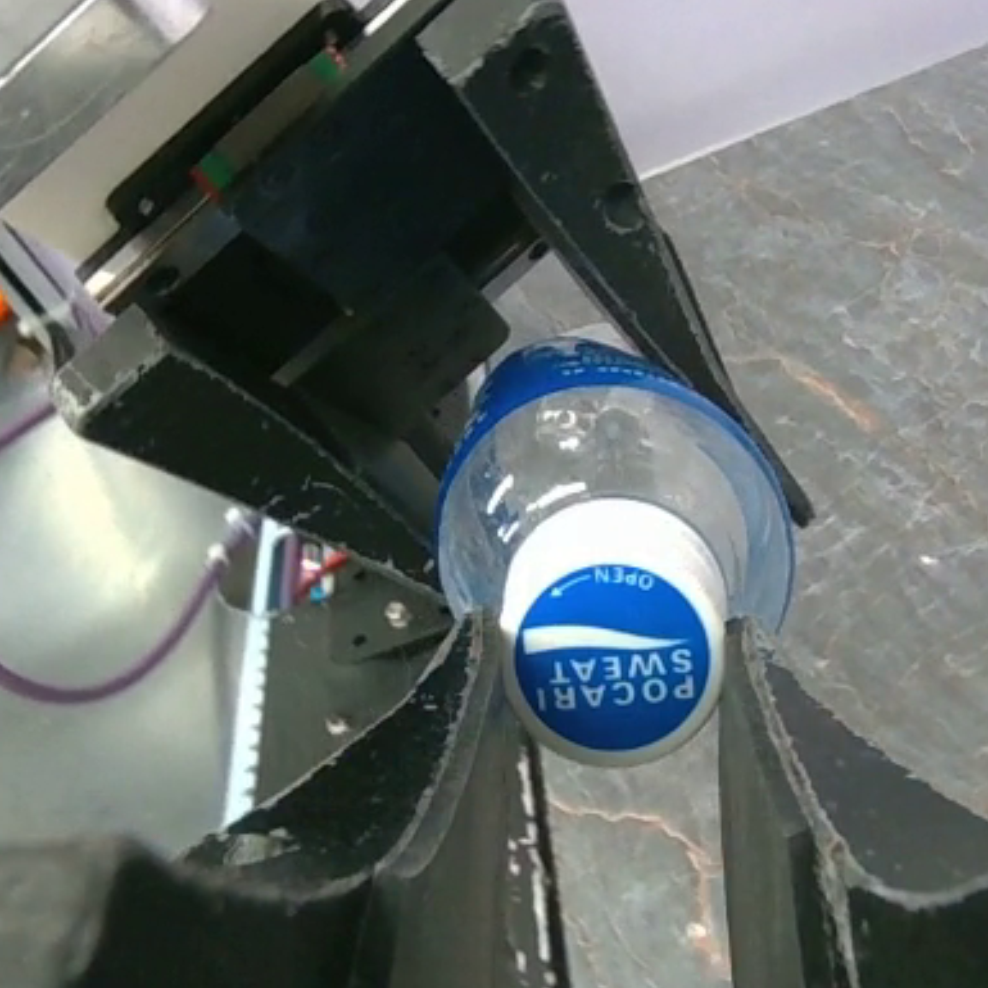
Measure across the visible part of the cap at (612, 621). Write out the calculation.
True span ~ 3.4 cm
Edges: (597, 764), (626, 498)
Span in pixels = sqrt((626 - 597)**2 + (764 - 498)**2) = 268 px
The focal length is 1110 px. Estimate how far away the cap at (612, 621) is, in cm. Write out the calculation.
Depth = focal length * true span / span in pixels = 1110 * 3.4 / 268 = 14.1 cm
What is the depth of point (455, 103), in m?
0.185
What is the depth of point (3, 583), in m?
0.603
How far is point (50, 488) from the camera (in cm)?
66.0
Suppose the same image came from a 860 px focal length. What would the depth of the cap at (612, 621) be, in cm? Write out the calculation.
Depth = focal length * true span / span in pixels = 860 * 3.4 / 268 = 10.9 cm
